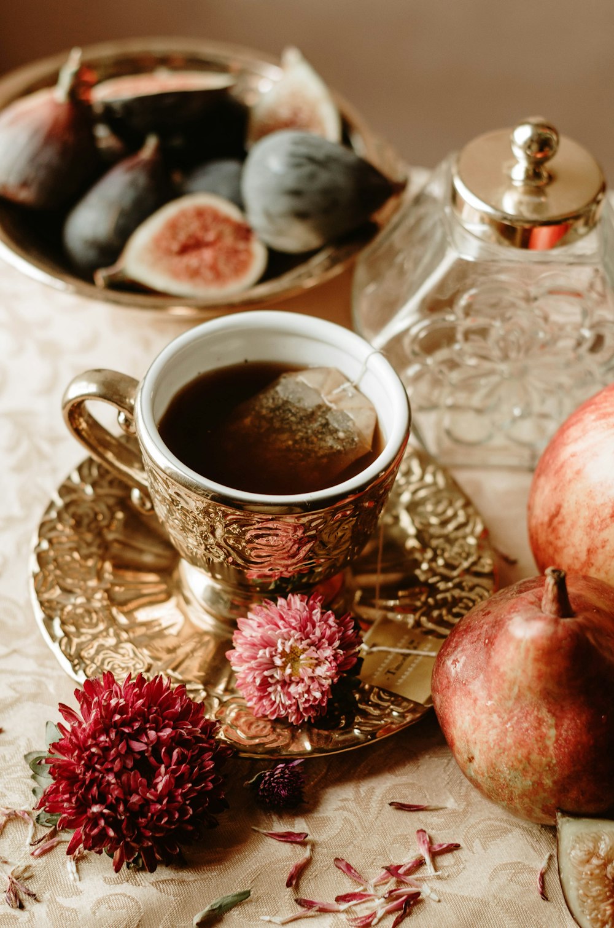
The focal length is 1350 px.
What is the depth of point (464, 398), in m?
0.460
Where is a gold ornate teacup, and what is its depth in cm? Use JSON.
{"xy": [230, 517], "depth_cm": 34.4}
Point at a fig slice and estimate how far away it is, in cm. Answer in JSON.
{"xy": [190, 251], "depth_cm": 48.7}
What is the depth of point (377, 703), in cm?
36.6
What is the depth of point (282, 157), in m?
0.472
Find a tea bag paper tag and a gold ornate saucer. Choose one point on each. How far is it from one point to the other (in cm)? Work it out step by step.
Tea bag paper tag: pixel (400, 664), depth ≈ 37.6 cm
Gold ornate saucer: pixel (161, 627), depth ≈ 38.6 cm
Offset in the image plane ≈ 6.8 cm
Depth offset = 38.6 - 37.6 = 1.0 cm
Straight-line distance = √(offset in the image plane² + depth offset²) = √(6.8² + 1.0²) = 6.9 cm
